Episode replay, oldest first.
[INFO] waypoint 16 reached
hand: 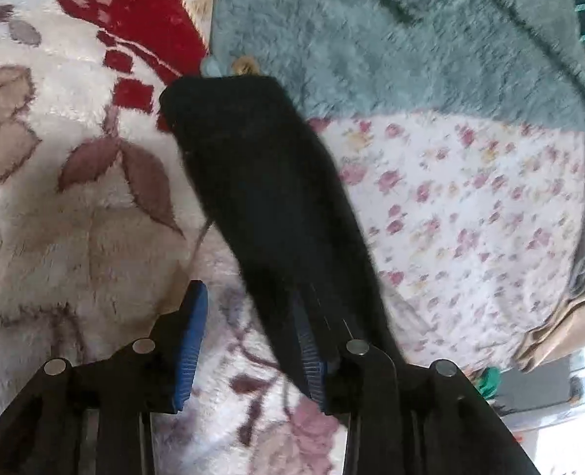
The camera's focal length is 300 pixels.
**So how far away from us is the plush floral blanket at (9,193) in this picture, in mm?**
82 mm

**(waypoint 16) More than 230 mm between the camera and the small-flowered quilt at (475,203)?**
yes

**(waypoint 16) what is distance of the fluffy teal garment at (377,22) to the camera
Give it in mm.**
243 mm

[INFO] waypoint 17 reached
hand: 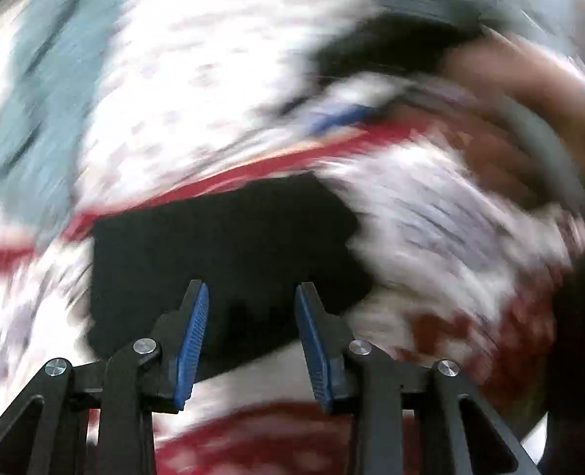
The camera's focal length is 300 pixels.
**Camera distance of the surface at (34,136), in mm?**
404 mm

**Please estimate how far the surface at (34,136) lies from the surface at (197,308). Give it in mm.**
598 mm

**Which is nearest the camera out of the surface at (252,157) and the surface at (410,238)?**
the surface at (410,238)

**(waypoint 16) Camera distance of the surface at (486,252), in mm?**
488 mm

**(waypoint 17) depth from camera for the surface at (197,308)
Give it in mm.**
100 mm

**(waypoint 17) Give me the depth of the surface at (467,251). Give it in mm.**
251 mm

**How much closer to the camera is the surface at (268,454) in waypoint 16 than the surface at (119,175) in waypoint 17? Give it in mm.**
314 mm

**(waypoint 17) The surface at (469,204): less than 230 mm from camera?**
no

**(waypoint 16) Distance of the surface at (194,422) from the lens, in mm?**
126 mm

